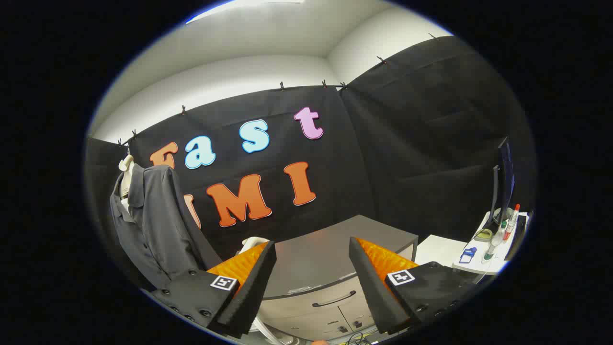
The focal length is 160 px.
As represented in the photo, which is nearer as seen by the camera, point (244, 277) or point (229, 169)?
point (244, 277)

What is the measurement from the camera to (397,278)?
63 mm

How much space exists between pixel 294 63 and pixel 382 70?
1.584 metres

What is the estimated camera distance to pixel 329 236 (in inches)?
19.79

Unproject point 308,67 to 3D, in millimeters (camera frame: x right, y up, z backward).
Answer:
(-36, 1941, -1791)

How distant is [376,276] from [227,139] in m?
1.121

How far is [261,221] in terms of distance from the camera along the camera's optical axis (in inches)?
38.79

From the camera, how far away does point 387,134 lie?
1.021 meters

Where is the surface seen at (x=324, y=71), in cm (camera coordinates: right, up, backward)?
(22.5, 193.9, -188.9)

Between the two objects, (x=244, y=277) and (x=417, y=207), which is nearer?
(x=244, y=277)

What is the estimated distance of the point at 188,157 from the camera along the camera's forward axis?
2.710ft

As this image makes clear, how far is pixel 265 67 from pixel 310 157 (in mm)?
1750

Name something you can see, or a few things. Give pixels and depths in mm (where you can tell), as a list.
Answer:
- white hose (262, 329)
- white desk (479, 263)
- dark handle (334, 300)
- white mannequin bust (126, 168)
- cabinet (330, 254): 389 mm
- monitor (504, 182)

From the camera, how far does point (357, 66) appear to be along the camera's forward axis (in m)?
1.576

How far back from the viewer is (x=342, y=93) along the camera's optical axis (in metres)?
1.282

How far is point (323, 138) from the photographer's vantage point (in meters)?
1.193

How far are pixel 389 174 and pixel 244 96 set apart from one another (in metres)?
1.327

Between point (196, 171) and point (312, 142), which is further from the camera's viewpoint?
point (312, 142)
